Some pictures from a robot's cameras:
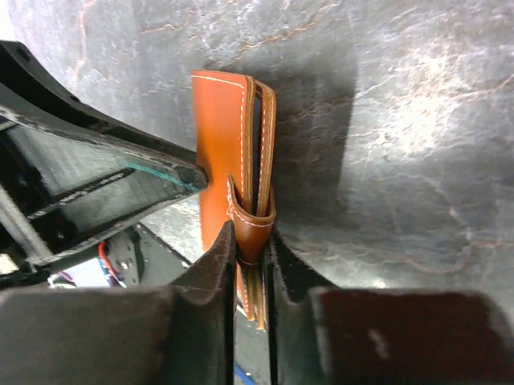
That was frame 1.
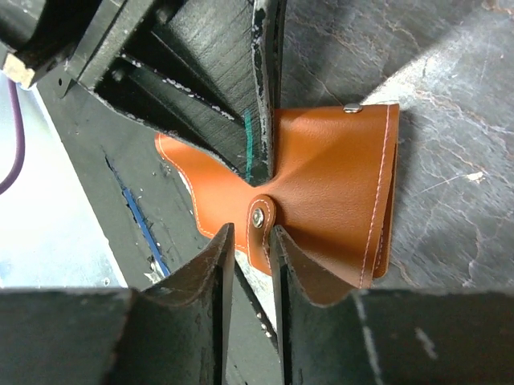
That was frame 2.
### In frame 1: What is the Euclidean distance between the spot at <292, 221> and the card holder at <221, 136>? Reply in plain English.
Roughly 2.0 in in a straight line.

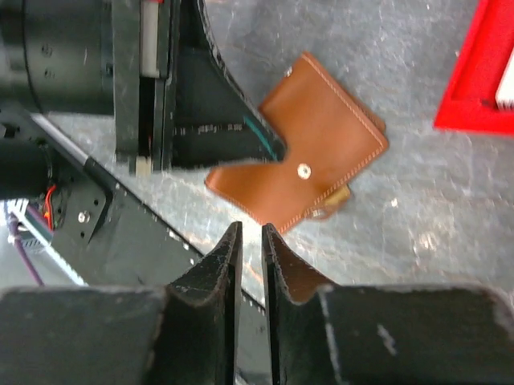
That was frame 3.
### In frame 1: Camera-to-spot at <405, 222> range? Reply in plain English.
Approximately 4.3 in.

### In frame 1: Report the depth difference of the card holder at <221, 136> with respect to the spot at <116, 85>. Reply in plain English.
Estimated -4.3 in.

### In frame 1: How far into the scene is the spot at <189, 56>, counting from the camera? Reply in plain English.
6.7 in or so.

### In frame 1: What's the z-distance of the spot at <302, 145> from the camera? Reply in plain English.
Close to 5.2 in.

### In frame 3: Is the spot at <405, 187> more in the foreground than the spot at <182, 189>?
Yes

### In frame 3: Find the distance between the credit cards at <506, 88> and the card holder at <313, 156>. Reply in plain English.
Around 4.0 in, point to point.

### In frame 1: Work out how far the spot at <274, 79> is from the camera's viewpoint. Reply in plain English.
It's about 5.2 in away.

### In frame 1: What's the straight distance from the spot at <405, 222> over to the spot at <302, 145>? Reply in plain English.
It's about 2.0 in.

